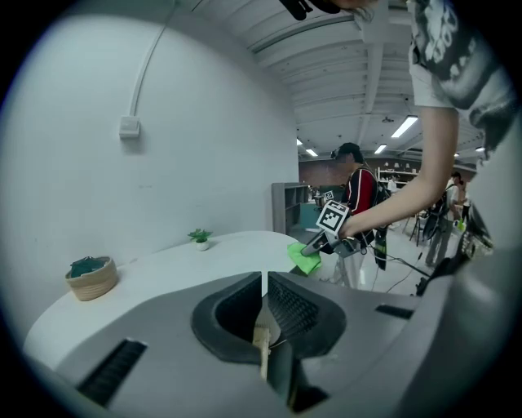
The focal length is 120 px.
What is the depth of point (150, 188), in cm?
44.7
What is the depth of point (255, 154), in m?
1.025
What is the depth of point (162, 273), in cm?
34.7
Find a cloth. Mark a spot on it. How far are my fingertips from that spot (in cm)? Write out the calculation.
Where the fingertips would meet: at (270, 265), depth ≈ 11.0 cm
Cloth: at (303, 260), depth ≈ 39.0 cm
Ahead = object depth − fingertip depth = 39.0 − 11.0 = 28.0 cm
Right of the fingertips ≈ 13.6 cm
Down from the fingertips ≈ 12.0 cm
Distance = √(ahead² + right² + down²) = √(28.0² + 13.6² + 12.0²) = 33.4 cm
